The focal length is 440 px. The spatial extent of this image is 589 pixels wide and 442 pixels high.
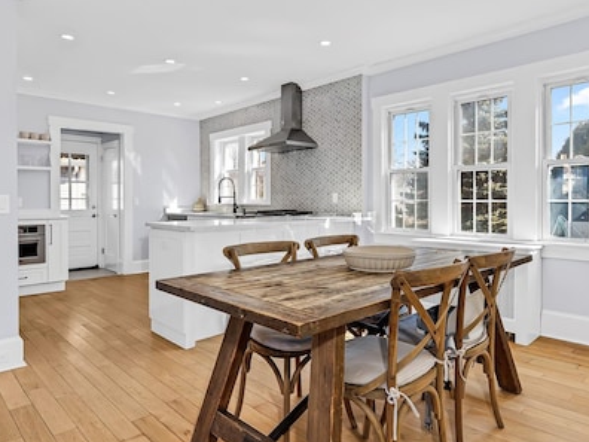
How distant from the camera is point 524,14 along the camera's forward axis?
128 inches

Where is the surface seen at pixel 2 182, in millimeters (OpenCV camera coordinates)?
(-1923, -261, 2978)

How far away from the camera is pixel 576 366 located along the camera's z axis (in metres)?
2.87

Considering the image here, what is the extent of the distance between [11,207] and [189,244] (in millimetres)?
1190

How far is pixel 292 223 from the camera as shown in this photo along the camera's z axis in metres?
4.10

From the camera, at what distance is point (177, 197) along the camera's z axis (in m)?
7.34

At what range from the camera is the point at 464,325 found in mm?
1985

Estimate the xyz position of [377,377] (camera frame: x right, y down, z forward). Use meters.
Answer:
(0.31, 0.57, 1.61)

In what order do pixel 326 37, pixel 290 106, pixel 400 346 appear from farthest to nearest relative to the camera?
pixel 290 106 → pixel 326 37 → pixel 400 346

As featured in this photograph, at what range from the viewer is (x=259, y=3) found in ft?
10.6

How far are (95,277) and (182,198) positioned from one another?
179cm

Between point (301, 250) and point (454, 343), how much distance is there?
234 centimetres

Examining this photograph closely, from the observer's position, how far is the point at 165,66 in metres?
4.80

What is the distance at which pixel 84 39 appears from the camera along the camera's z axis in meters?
4.01

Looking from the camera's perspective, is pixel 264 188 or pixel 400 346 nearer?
pixel 400 346

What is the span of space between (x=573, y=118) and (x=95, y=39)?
4.16 meters

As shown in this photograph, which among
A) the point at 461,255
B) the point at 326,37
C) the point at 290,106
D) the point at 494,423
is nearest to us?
the point at 494,423

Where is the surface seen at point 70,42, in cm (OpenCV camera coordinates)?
(-206, -166, 409)

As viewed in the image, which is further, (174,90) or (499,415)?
(174,90)

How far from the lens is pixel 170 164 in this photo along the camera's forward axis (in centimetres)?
724

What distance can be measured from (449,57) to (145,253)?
5268mm

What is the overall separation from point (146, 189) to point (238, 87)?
2.44 meters

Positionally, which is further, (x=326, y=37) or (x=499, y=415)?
(x=326, y=37)
